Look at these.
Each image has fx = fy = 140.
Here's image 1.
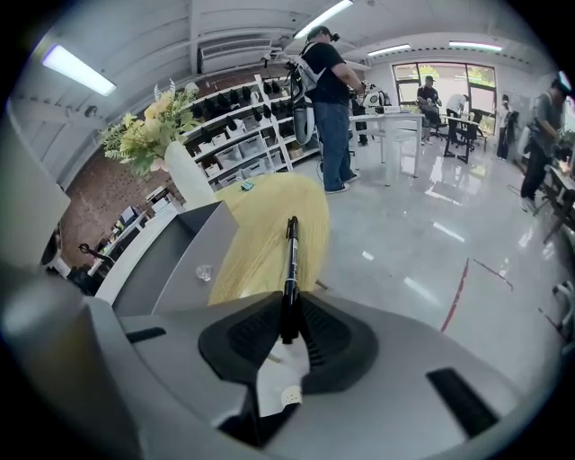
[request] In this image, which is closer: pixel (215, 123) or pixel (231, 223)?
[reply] Should be pixel (231, 223).
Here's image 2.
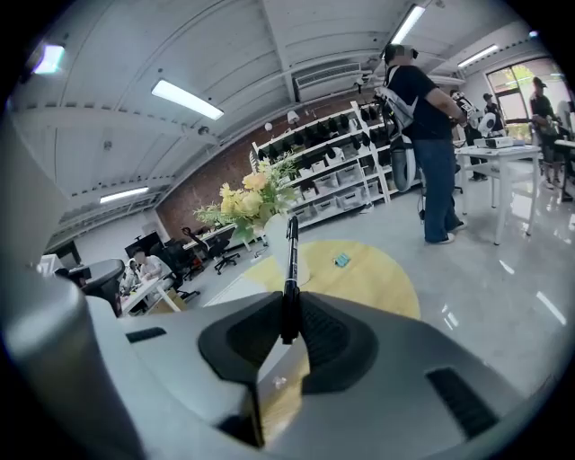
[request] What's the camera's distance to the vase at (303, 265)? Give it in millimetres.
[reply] Estimated at 335 mm.
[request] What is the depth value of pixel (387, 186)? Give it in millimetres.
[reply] The camera is 2206 mm from pixel (387, 186).
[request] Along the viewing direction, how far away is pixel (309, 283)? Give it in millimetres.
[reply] It's 340 mm away.
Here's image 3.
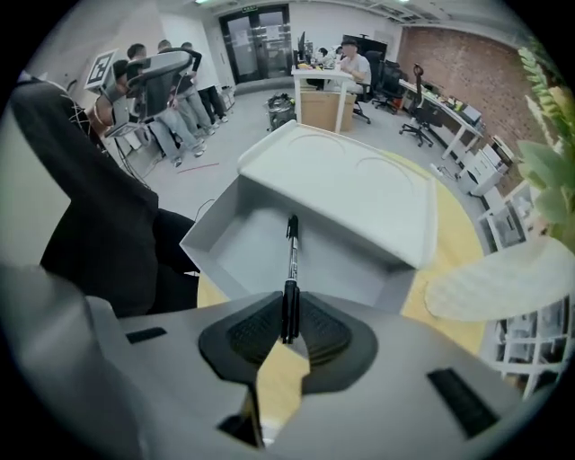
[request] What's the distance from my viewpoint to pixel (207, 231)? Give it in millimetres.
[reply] Estimated at 168 mm.
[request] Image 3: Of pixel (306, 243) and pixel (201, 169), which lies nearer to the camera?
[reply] Pretty sure it's pixel (306, 243).
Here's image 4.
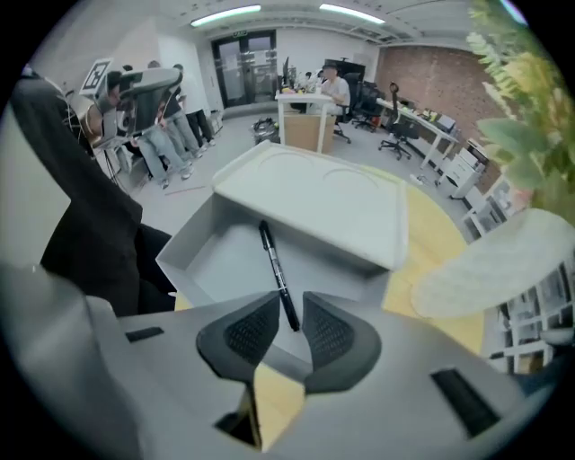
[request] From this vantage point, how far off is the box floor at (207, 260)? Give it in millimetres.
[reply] The box floor at (207, 260) sits about 174 mm away.
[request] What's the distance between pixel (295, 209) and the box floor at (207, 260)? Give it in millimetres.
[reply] approx 148 mm
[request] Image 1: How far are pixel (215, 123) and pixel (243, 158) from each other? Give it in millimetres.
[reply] Straight line: 793 mm.
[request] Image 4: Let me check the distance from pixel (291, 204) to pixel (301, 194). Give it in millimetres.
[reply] approx 19 mm
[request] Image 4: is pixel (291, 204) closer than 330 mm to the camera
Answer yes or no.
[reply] yes
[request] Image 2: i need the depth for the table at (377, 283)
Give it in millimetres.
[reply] 250 mm.
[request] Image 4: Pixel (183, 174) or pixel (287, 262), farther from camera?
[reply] Pixel (183, 174) is farther.
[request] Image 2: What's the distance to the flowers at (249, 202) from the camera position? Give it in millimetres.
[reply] It's roughly 260 mm from the lens.
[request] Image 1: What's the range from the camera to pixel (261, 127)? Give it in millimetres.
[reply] About 2085 mm.
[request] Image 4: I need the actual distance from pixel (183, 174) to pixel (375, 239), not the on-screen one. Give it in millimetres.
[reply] It comes to 2223 mm.
